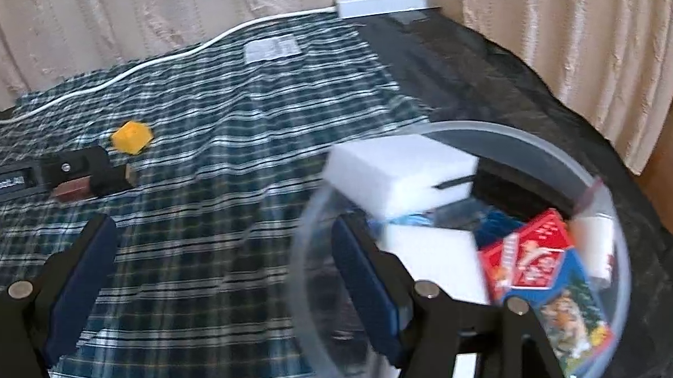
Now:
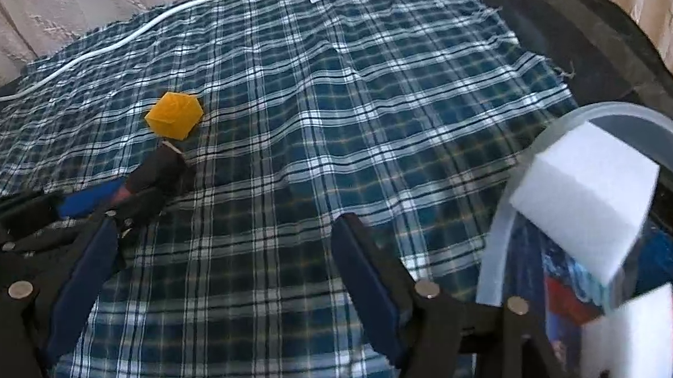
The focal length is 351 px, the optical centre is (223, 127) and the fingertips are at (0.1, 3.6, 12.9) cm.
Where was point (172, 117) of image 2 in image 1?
[130, 138]
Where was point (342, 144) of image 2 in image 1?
[239, 157]
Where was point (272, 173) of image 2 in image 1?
[189, 175]
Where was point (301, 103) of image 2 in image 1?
[217, 131]
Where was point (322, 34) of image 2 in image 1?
[246, 87]
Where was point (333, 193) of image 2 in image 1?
[224, 185]
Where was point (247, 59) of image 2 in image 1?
[189, 103]
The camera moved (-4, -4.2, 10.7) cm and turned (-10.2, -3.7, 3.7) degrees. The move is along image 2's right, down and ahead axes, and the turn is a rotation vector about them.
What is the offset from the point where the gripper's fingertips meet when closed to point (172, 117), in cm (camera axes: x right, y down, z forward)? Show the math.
Same point in image 1: (130, 138)
Lens distortion: small
Corrected for the turn = (130, 138) rotated by (10.2, 3.7, -3.7) degrees = (152, 81)
Shift in y = 81 − 117 = -36 px
Pixels from centre = 81 − 127 = -46 px
Depth = (focal length × move down − pixels from centre × move ahead) / shift = (351 × (-4.2) − (-46) × 10.7) / (-36) = (-1474.2 − (-492.2)) / (-36) = -982 / (-36) = 27.3 cm
Right of the camera = (x − centre x) × depth / focal length = (172 − 223) × 27.3 / 351 = -4.0 cm
Down from the camera = (y − centre y) × depth / focal length = (117 − 127) × 27.3 / 351 = -0.8 cm
Offset = (right, down, depth) − fingertips = (-4.0, -0.8, 27.3) − (0.1, 3.6, 12.9) = (-4.1, -4.4, 14.4) cm
Is that point where the fingertips would close? no
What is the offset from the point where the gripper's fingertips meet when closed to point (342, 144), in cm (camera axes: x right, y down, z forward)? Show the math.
Same point in image 1: (239, 157)
Lens distortion: too large to triangulate
Depth by eye ≈ 21.4 cm
Right of the camera ≈ 7.6 cm
Down from the camera ≈ 1.1 cm
Offset = (right, down, depth) − fingertips = (7.6, 1.1, 21.4) − (0.1, 3.6, 12.9) = (7.5, -2.5, 8.5) cm
Is that point where the fingertips would close? no
